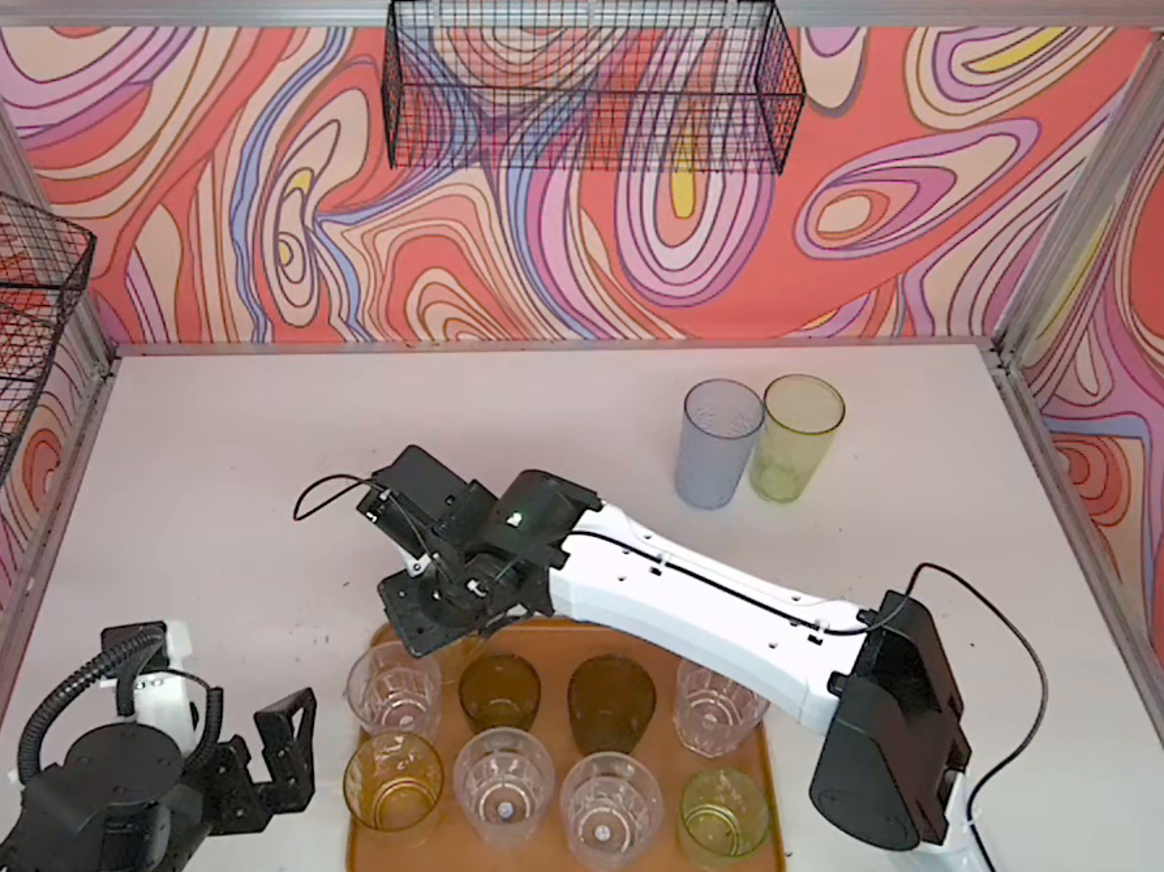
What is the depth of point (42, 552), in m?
1.095
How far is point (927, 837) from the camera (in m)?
0.525
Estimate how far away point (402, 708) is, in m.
0.917
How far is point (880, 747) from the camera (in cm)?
48.3
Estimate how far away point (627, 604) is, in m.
0.565
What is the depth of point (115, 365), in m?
1.234
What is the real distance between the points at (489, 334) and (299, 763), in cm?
74.9
